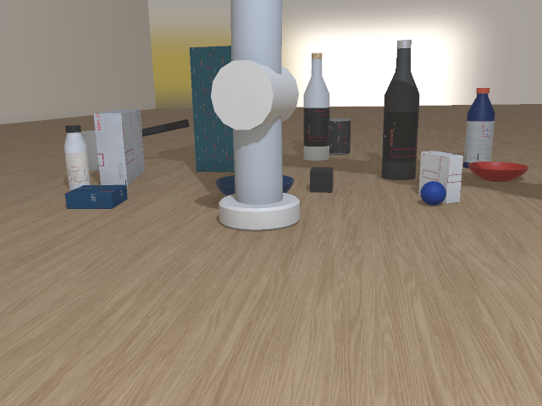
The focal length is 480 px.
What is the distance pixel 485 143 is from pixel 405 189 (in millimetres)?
342

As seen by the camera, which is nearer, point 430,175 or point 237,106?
point 237,106

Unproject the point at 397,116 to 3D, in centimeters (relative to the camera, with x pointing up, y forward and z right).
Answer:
(18.9, 103.2, 27.5)

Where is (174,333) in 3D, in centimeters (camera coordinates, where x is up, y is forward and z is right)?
(-11.2, 40.8, -8.3)

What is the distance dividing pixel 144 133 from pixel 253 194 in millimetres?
733

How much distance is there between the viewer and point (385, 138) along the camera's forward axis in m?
1.064

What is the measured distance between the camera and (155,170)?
1260 mm

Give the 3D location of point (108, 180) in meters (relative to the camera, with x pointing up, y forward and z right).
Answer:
(0.049, 1.042, -0.356)

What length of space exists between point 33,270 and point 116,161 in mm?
505

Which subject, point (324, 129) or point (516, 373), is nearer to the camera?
point (516, 373)

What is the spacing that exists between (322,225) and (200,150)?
58.0 centimetres

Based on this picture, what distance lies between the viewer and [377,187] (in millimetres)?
992

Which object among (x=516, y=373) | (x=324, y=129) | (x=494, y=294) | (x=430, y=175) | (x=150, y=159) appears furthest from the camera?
(x=150, y=159)

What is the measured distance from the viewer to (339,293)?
1.576ft

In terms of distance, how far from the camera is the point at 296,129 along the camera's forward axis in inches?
96.14

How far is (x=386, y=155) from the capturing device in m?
1.068

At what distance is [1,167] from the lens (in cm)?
135.4

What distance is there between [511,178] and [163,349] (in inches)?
34.36

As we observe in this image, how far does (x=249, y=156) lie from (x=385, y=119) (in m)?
0.474

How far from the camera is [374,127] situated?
250.7 centimetres

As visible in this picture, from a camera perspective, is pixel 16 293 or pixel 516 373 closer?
pixel 516 373

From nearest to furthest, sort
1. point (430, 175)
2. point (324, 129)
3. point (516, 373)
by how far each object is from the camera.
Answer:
1. point (516, 373)
2. point (430, 175)
3. point (324, 129)

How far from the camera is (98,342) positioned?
0.395 metres
